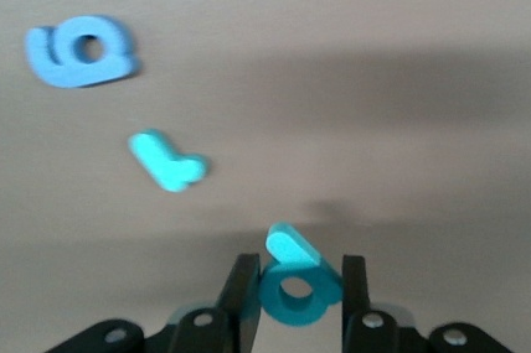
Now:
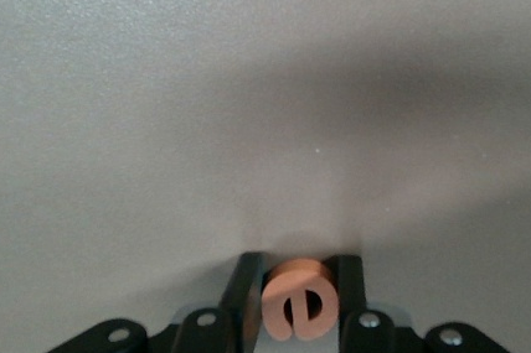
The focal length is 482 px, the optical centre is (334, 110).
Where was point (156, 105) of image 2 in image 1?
[167, 272]
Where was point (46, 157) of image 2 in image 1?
[74, 292]
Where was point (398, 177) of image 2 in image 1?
[333, 349]
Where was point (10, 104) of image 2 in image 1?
[55, 251]
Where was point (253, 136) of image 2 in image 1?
hidden
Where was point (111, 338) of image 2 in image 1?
on the gripper
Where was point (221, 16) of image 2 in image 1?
[229, 222]
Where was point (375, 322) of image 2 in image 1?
on the gripper
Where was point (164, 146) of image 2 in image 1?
[166, 300]
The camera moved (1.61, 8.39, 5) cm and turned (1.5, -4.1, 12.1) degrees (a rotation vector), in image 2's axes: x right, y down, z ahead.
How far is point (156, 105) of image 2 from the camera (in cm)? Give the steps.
In image 1: (167, 272)
Lens distortion: small
Corrected for the turn = (167, 272) rotated by (-1.5, 4.1, -12.1) degrees = (241, 310)
Disparity in y = 310 - 105 = 205 px
Pixels from centre = 310 - 110 = 200 px
Depth = (focal length * move down - pixels from centre * move ahead) / disparity = (482 * 8.39 - 200 * 5) / 205 = (4043.98 - 1000) / 205 = 3043.98 / 205 = 14.8 cm
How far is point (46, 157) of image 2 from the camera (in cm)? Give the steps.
In image 1: (74, 292)
Lens distortion: small
Corrected for the turn = (74, 292) rotated by (-1.5, 4.1, -12.1) degrees = (158, 346)
Disparity in y = 346 - 157 = 189 px
Pixels from centre = 346 - 110 = 236 px
Depth = (focal length * move down - pixels from centre * move ahead) / disparity = (482 * 8.39 - 236 * 5) / 189 = (4043.98 - 1180) / 189 = 2863.98 / 189 = 15.2 cm
